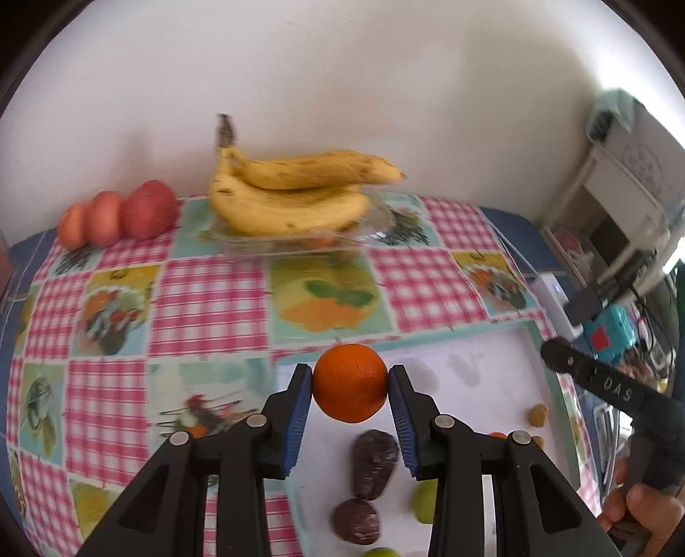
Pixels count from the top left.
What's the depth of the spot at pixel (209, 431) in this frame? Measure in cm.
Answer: 17.8 centimeters
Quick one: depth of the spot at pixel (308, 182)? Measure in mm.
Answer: 255 millimeters
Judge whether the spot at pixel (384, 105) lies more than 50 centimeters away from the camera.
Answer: No
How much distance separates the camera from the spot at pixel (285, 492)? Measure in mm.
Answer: 164 millimeters
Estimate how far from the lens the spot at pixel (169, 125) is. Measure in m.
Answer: 0.234 meters
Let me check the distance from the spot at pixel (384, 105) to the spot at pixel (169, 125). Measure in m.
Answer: 0.300 meters
